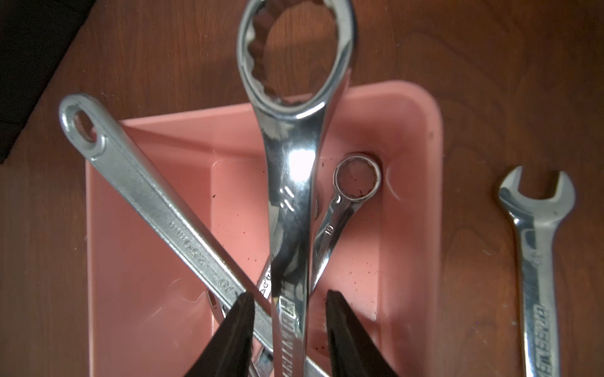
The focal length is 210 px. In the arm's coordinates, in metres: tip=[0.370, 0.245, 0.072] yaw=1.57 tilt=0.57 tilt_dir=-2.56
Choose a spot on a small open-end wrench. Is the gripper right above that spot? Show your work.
Small open-end wrench: at (538, 216)
Going straight down, the gripper lands at: (295, 306)
Offset right in the image ≈ 0.115 m
Offset up in the image ≈ 0.036 m
Image right, in the arm's axes = (cos(yaw), sin(yaw)) = (cos(1.57), sin(1.57)) = (0.001, 1.000)
Image up, in the arm's axes = (-sin(yaw), cos(yaw)) = (-1.000, 0.001)
Move = offset right · image right + offset up · image up = 0.115 · (0.001, 1.000) + 0.036 · (-1.000, 0.001) = (-0.036, 0.115) m
Goal = tip + move = (0.370, 0.245) + (-0.036, 0.115) = (0.334, 0.360) m
Length of the move = √((-0.036)² + 0.115²) = 0.121 m
Lined up (within 0.02 m)? 0.121 ≥ 0.02, so no
